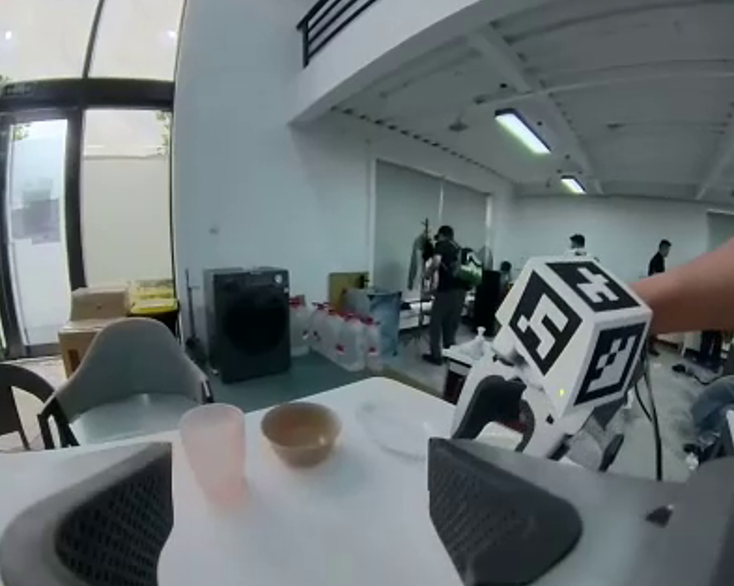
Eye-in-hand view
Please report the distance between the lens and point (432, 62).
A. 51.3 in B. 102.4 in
B

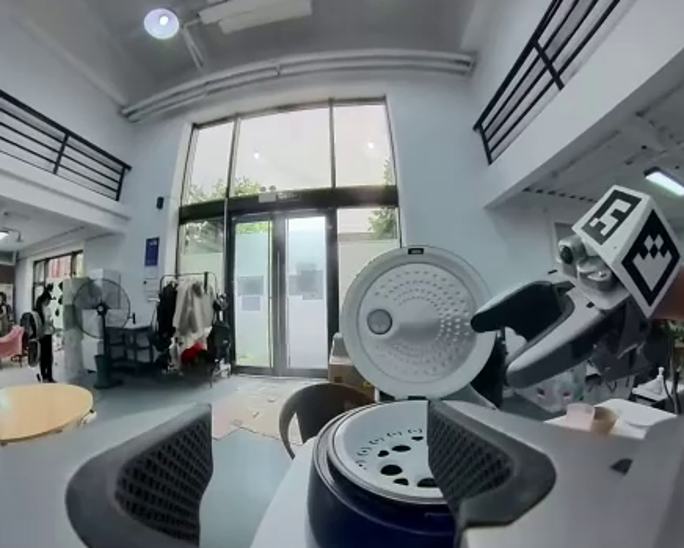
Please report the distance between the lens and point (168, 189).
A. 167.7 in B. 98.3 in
A

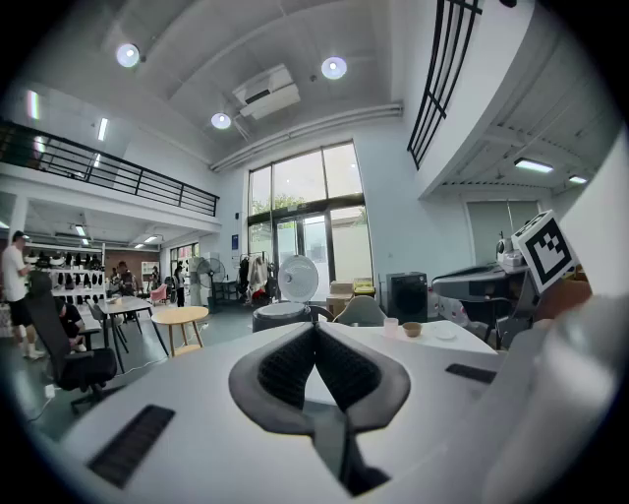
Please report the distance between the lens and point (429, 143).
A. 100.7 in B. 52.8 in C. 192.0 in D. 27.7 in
A

